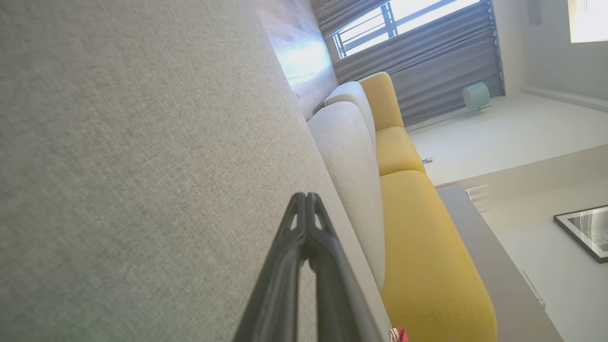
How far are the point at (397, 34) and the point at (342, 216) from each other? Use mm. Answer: approximately 3637 millimetres
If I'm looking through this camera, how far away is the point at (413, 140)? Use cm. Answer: approximately 295.8 centimetres
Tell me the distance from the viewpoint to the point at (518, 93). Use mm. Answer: approximately 2900 millimetres
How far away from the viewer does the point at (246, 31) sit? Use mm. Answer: approximately 278 millimetres
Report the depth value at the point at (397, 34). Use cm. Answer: approximately 313.8 centimetres
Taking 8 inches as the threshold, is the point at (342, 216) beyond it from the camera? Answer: yep
